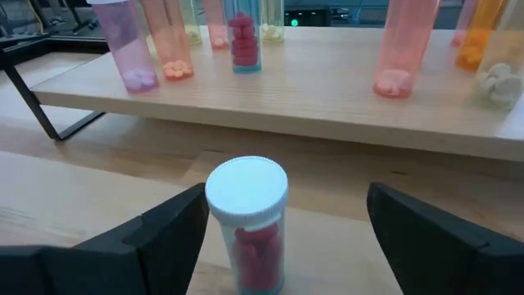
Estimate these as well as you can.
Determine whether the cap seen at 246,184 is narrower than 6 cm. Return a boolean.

true

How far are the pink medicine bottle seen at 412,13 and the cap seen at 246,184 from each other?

around 12.7 cm

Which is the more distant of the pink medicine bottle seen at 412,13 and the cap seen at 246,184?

the pink medicine bottle

